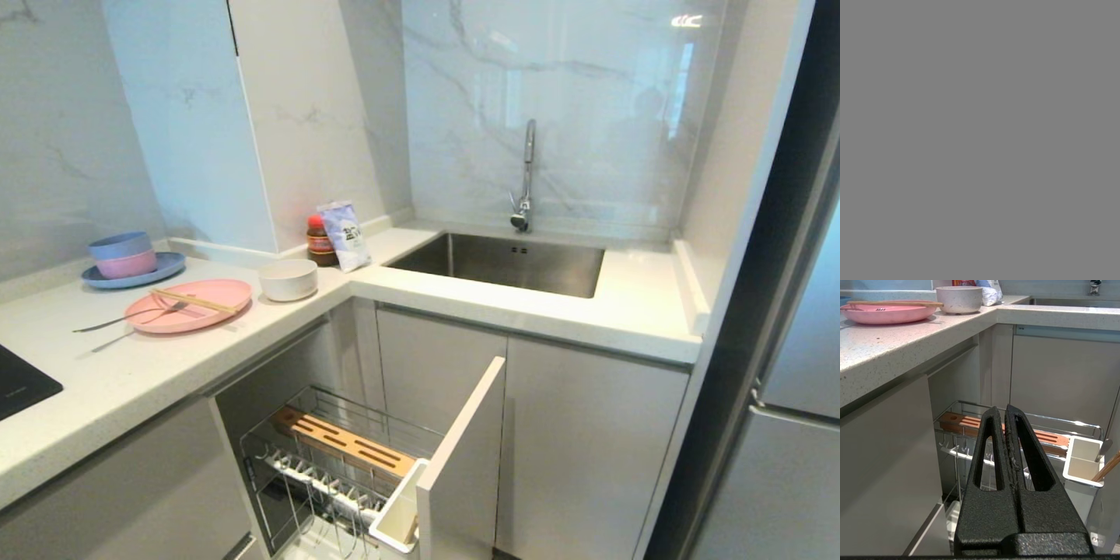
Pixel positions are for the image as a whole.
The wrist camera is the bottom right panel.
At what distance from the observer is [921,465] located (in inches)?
20.79

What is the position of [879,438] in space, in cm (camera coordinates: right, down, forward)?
(-15.8, 2.9, 39.1)

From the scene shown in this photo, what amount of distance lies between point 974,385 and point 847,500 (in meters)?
0.524

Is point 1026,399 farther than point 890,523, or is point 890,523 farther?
point 1026,399

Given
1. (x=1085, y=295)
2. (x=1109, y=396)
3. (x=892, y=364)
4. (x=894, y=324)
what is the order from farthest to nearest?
(x=1085, y=295) → (x=1109, y=396) → (x=894, y=324) → (x=892, y=364)

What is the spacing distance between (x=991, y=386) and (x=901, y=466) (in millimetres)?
467

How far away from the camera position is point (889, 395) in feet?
1.315

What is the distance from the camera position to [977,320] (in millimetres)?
595

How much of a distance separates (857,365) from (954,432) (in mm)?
446

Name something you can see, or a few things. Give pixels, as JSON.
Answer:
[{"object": "brown stick-like handle", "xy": [1110, 464]}]

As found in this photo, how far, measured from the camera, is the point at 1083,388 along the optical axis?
73.8cm

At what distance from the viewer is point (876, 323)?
0.493 meters

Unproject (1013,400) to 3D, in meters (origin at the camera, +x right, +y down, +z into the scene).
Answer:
(0.109, -0.064, 0.841)

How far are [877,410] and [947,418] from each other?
363 mm

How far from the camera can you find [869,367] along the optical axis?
31.4cm

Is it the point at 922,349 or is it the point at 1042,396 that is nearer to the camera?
the point at 922,349

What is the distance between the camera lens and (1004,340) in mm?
760

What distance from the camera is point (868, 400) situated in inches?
14.74
